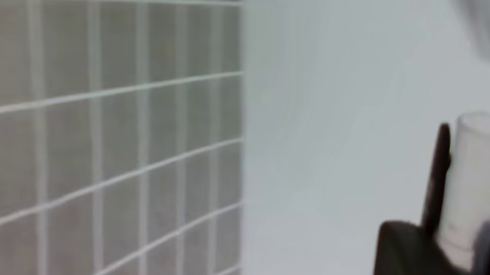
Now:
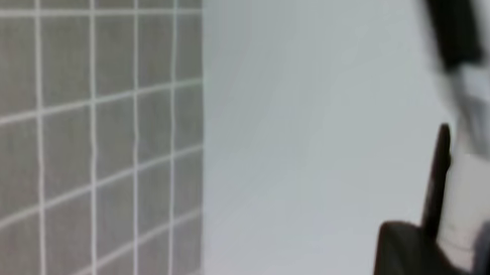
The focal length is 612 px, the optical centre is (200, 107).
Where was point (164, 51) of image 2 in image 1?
[207, 42]
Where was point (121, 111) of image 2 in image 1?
[167, 98]
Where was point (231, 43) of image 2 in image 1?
[270, 34]
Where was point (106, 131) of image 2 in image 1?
[153, 117]
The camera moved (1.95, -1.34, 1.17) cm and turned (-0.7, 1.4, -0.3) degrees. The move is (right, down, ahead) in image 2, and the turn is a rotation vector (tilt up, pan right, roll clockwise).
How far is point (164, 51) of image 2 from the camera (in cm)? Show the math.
Match in image 1: (207, 42)
Lens distortion: small
Corrected for the turn = (207, 42) rotated by (0.7, -1.4, 0.3) degrees = (192, 34)
Disparity in x = 192 - 164 = 28 px
Pixels from centre = 192 - 200 = -8 px
Depth = (focal length * move right - pixels from centre * move ahead) / disparity = (612 * 1.95 - (-8) * 1.17) / 28 = (1193.4 - (-9.36)) / 28 = 1202.76 / 28 = 43.0 cm
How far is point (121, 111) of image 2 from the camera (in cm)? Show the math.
Match in image 1: (167, 98)
Lens distortion: small
Corrected for the turn = (167, 98) rotated by (0.7, -1.4, 0.3) degrees = (152, 90)
Disparity in x = 152 - 121 = 31 px
Pixels from centre = 152 - 200 = -48 px
Depth = (focal length * move right - pixels from centre * move ahead) / disparity = (612 * 1.95 - (-48) * 1.17) / 31 = (1193.4 - (-56.16)) / 31 = 1249.56 / 31 = 40.3 cm
